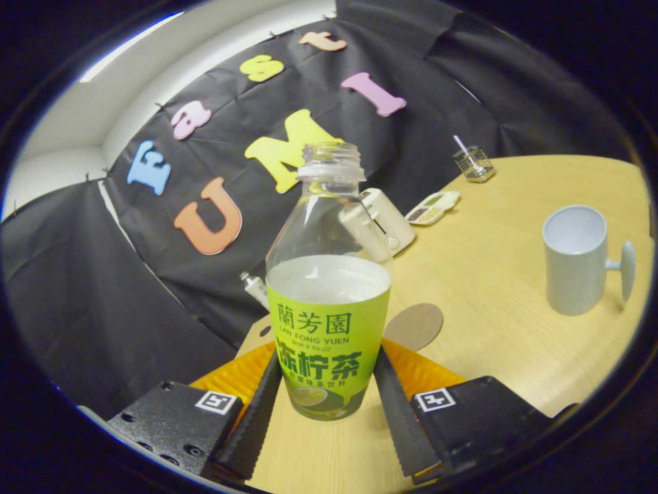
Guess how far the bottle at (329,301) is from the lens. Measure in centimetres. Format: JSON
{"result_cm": 8.7}

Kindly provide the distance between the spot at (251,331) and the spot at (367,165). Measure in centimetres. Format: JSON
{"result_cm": 85.2}

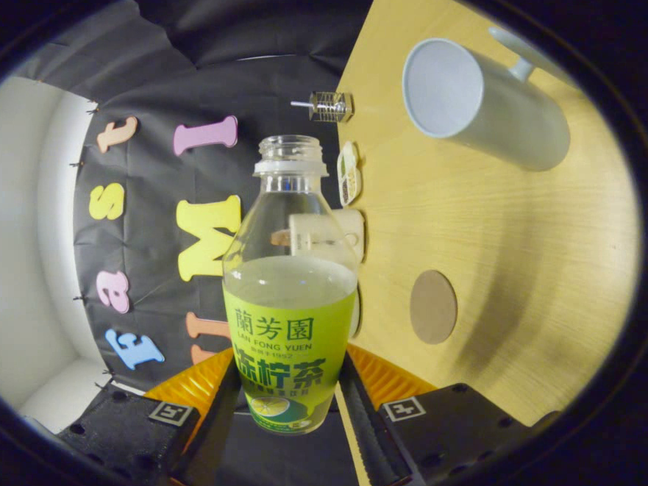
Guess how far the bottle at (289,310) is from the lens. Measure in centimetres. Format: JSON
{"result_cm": 8.2}

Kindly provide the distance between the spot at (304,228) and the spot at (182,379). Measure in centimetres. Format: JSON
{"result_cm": 9.9}

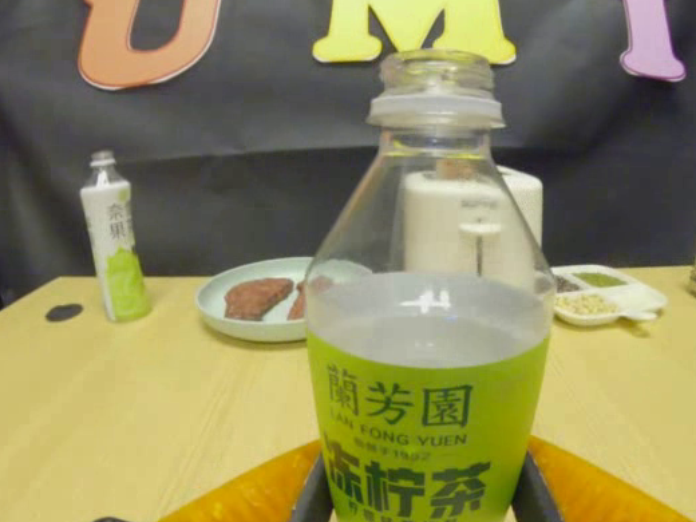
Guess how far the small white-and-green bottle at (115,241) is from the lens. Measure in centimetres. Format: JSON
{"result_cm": 43.2}

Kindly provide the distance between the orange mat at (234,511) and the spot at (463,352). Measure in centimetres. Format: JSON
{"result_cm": 7.8}

